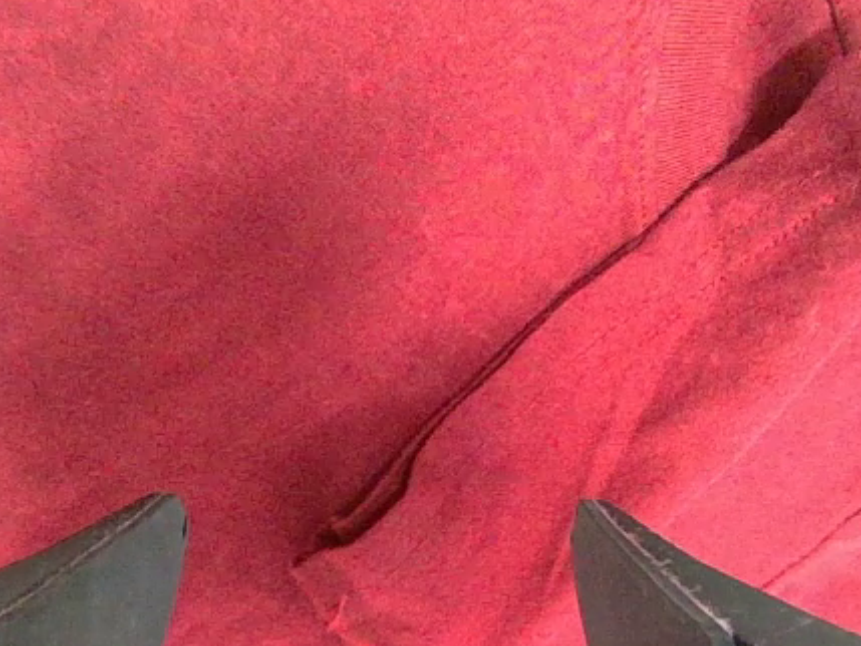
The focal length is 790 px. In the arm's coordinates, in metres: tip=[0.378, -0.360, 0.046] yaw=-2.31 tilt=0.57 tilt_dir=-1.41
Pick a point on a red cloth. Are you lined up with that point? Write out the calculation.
Red cloth: pixel (241, 227)
Going straight down, the gripper lands at: (332, 453)
Error right in the picture ≈ -0.016 m
Error up in the picture ≈ 0.050 m
Picture right, in the arm's axes = (cos(yaw), sin(yaw)) = (cos(-2.31), sin(-2.31)) = (-0.674, -0.739)
Picture up, in the arm's axes = (-sin(yaw), cos(yaw)) = (0.739, -0.674)
Move = error right × picture right + error up × picture up = -0.016 × (-0.674, -0.739) + 0.050 × (0.739, -0.674) = (0.048, -0.022) m
New position = tip + move = (0.378, -0.360) + (0.048, -0.022) = (0.426, -0.382) m
Length of the move = √(0.048² + (-0.022)²) = 0.053 m
Lined up (within 0.02 m)? 0.053 ≥ 0.02, so no
